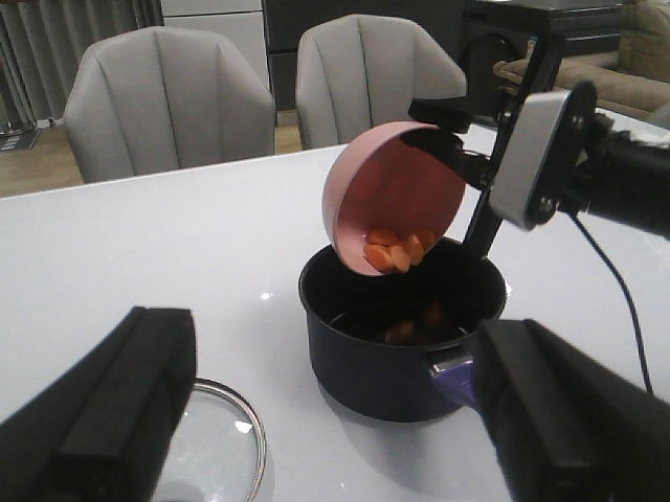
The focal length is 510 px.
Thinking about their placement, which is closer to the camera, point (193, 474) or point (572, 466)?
point (572, 466)

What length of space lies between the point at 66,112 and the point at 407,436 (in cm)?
101.9

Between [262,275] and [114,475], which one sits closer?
[114,475]

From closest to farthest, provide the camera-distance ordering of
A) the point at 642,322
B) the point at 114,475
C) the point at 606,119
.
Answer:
the point at 114,475, the point at 606,119, the point at 642,322

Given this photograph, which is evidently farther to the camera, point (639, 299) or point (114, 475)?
point (639, 299)

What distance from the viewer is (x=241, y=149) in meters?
1.273

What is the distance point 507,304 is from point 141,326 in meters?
0.486

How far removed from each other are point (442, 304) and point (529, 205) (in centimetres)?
24.0

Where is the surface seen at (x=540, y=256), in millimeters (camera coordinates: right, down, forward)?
(241, 31, 610)

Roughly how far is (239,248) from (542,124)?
0.455 meters

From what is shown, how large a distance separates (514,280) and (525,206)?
314 mm

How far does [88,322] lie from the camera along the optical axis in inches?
21.28

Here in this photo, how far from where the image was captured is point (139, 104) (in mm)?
1209

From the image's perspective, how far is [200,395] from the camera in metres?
0.445

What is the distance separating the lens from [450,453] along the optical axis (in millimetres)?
389

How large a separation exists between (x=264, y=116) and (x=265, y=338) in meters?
0.821

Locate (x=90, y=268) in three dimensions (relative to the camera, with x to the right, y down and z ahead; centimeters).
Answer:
(-29.7, 4.6, 63.1)

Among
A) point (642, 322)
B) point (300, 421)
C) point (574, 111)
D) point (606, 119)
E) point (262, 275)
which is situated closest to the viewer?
point (574, 111)

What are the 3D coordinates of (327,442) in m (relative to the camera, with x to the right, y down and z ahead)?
(-0.007, 0.165, 0.402)

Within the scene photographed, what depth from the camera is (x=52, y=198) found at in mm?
806

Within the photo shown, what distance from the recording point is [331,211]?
39.4cm

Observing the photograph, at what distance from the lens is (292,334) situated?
0.508m

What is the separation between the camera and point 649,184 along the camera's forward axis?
301 millimetres
